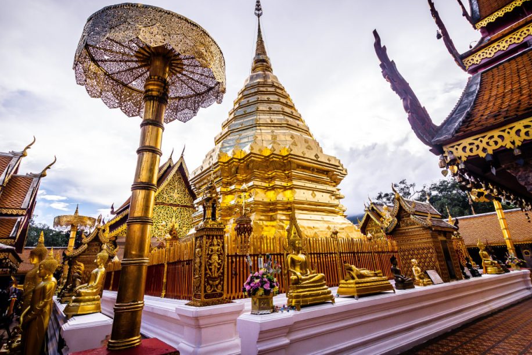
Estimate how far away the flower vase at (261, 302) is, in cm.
315.0
